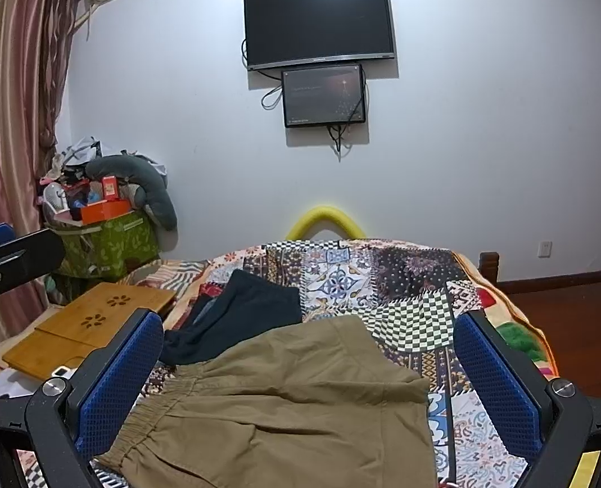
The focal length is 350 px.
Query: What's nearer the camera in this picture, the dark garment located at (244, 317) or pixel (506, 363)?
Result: pixel (506, 363)
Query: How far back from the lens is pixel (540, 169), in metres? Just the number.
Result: 1.510
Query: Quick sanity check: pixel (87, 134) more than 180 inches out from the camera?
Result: No
